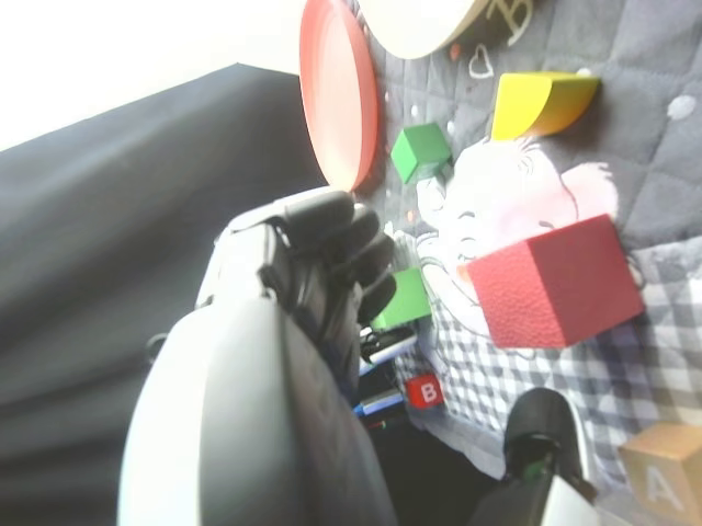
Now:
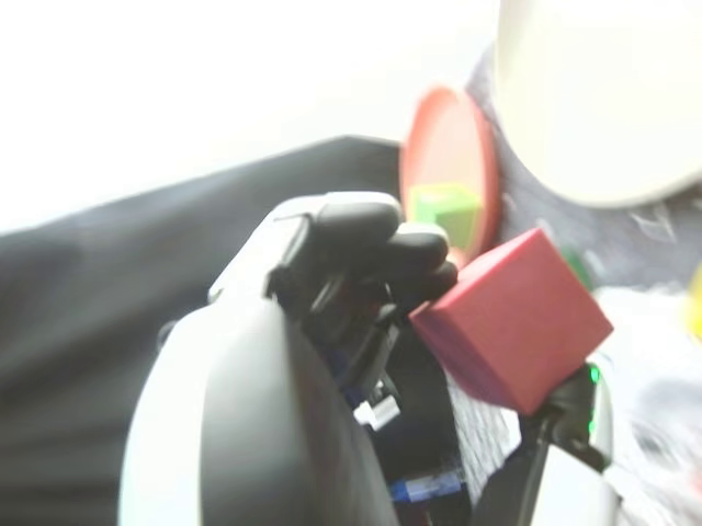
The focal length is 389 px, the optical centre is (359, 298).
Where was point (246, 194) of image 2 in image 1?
[131, 167]
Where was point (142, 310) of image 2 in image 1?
[40, 286]
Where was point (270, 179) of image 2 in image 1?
[153, 151]
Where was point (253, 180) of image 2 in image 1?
[137, 153]
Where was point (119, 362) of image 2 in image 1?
[21, 340]
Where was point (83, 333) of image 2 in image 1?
out of view
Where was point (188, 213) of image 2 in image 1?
[76, 189]
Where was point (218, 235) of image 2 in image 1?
[109, 207]
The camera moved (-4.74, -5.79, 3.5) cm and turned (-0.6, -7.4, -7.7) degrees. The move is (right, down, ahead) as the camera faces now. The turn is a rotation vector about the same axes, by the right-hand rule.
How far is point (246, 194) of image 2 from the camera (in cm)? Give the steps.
Match in image 1: (131, 167)
Lens distortion: too large to triangulate
Estimated depth ≈ 31.4 cm
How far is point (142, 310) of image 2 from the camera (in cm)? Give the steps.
Match in image 1: (40, 286)
Lens distortion: too large to triangulate
Estimated depth ≈ 31.1 cm
